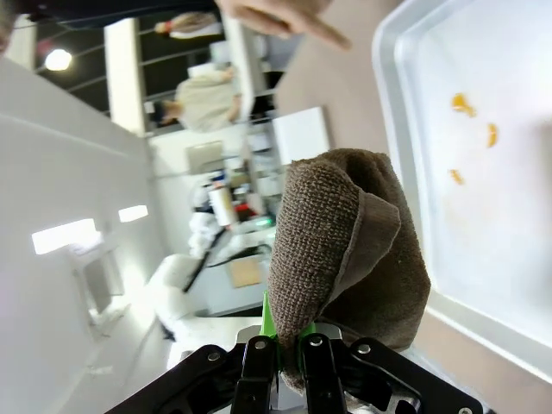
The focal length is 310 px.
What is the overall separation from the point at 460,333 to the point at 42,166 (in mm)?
3026

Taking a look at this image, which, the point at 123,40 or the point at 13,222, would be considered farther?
the point at 123,40

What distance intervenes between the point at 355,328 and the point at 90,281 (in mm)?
3236

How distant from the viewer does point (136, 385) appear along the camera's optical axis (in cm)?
292.5

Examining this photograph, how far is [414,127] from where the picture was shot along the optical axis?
35.0 centimetres

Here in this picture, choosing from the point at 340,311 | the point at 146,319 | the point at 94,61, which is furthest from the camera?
the point at 94,61

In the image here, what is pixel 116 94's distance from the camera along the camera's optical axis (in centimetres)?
494.0

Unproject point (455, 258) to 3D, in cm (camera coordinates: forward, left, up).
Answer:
(32.4, -21.0, -5.2)

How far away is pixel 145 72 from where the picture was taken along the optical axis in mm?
5175

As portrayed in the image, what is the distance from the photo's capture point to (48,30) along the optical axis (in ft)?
12.912

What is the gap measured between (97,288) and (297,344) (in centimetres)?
334.0

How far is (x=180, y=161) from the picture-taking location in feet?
18.238

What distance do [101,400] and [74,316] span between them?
796 mm

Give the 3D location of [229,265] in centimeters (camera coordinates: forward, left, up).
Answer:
(318.9, 47.2, -53.3)

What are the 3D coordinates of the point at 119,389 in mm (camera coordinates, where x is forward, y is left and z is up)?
(2503, 1548, -1743)

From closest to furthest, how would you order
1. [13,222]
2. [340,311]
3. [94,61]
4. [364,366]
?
1. [364,366]
2. [340,311]
3. [13,222]
4. [94,61]

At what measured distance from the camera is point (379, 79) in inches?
14.15

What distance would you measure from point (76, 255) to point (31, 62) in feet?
12.397

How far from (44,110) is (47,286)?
64.32 inches

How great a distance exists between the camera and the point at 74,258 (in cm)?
250.4

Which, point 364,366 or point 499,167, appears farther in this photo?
point 499,167

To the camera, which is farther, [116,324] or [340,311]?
[116,324]

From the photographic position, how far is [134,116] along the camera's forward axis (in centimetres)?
509.0
